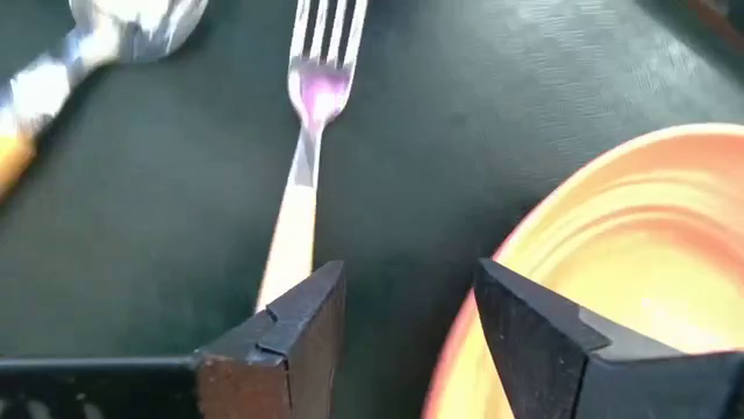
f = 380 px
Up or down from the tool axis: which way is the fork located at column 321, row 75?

Up.

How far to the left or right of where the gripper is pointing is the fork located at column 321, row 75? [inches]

1.3 inches to the left.

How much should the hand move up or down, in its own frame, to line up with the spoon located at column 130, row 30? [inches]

2.7 inches up.

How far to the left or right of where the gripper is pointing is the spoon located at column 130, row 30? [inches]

3.7 inches to the left.

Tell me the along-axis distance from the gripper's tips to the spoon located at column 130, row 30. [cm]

4.2 centimeters.

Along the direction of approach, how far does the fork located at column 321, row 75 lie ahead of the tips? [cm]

5.6 centimeters.

